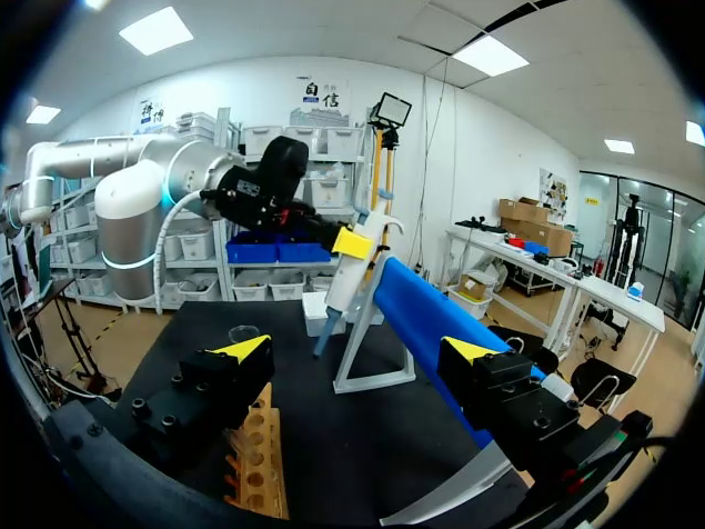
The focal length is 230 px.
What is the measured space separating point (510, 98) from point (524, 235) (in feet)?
6.224

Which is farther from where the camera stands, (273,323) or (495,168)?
(495,168)

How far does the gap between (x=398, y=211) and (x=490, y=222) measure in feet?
4.873

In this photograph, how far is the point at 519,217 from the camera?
8.177 feet

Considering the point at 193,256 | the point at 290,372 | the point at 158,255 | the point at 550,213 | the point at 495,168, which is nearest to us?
the point at 158,255

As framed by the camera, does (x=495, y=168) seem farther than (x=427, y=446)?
Yes

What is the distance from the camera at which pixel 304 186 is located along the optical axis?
170.2 centimetres

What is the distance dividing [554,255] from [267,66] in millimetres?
4060

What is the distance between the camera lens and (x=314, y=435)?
0.303 metres

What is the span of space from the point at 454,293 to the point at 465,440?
200.0 cm

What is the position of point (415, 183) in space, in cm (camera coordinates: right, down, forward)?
(70.3, -89.6, 243.9)

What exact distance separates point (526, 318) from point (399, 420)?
6.668ft

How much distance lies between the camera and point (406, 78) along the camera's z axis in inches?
78.93

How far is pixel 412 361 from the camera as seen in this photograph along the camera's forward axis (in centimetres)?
41.5

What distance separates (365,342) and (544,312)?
2658mm

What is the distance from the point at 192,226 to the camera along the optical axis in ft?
6.316

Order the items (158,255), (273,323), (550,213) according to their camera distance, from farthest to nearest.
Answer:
(550,213) > (273,323) > (158,255)

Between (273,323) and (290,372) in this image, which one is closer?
(290,372)

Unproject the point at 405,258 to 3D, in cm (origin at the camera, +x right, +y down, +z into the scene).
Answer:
(62.1, -7.1, 269.0)

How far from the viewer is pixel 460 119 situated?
2299 millimetres

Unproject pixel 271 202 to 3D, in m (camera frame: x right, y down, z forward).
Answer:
(-0.085, -0.064, 0.230)

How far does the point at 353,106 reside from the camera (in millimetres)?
2021

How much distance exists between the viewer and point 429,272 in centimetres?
281.9
